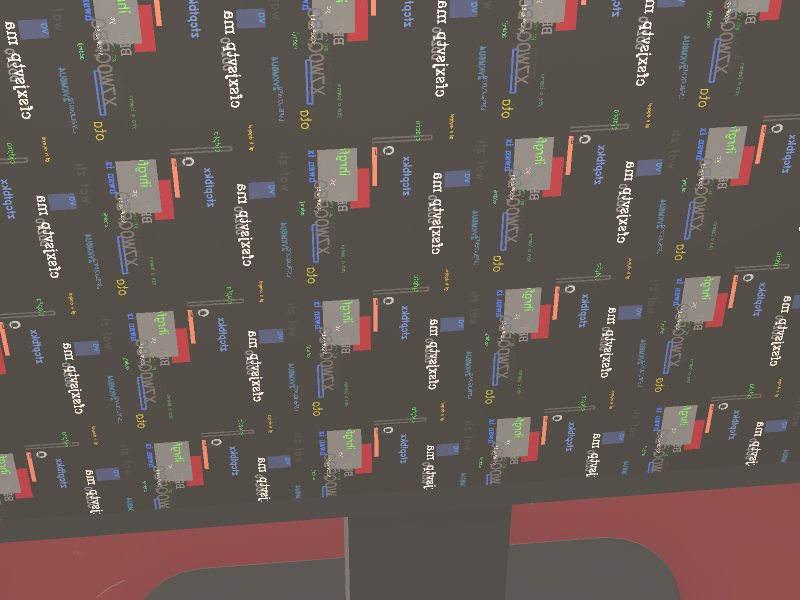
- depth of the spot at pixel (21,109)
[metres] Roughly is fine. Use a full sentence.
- The camera sees the spot at pixel (21,109) at a depth of 0.40m.
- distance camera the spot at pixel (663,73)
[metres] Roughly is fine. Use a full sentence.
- Judging by eye, the spot at pixel (663,73) is 0.42m from the camera.
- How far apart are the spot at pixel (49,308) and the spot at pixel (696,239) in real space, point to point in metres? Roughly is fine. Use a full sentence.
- The distance separating the spot at pixel (49,308) and the spot at pixel (696,239) is roughly 0.18m.
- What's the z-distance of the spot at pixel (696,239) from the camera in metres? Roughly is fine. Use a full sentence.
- The camera sees the spot at pixel (696,239) at a depth of 0.45m.
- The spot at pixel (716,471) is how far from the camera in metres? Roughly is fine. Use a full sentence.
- Measured from the camera, the spot at pixel (716,471) is 0.52m away.
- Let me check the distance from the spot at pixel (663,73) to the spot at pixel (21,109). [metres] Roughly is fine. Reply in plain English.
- Straight-line distance, the spot at pixel (663,73) to the spot at pixel (21,109): 0.16m.
